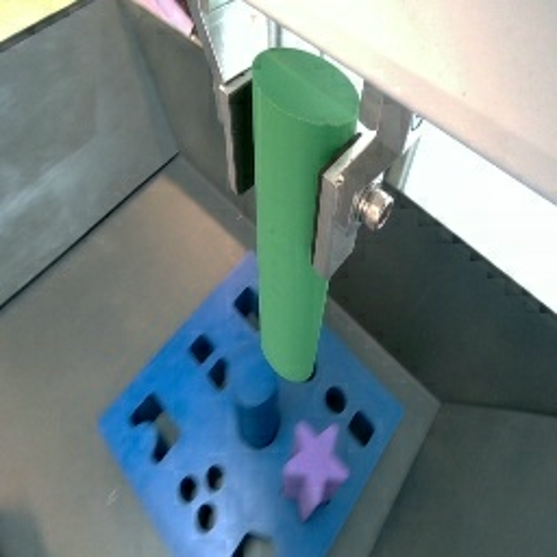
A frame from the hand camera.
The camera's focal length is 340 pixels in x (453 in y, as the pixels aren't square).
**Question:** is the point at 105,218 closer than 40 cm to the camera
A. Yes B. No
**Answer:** B

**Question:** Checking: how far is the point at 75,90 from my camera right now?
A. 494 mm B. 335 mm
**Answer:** A

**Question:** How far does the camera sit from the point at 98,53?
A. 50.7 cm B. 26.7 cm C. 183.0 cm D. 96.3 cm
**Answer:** A

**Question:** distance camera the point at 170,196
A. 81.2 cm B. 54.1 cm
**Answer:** B

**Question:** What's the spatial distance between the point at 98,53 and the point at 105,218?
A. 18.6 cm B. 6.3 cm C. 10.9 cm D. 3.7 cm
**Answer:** A

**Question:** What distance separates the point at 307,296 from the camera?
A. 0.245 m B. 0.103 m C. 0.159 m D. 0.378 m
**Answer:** C

